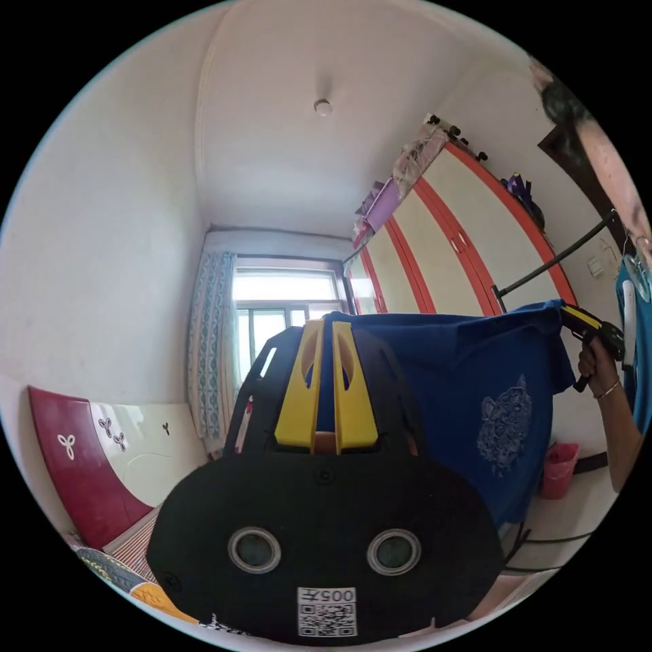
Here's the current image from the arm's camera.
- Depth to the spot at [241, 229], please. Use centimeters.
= 305
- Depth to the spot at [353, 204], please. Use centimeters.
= 301
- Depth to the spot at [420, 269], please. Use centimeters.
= 204
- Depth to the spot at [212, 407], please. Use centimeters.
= 215
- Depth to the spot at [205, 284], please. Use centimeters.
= 255
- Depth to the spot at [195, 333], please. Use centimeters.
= 231
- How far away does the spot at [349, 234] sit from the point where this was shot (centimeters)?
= 382
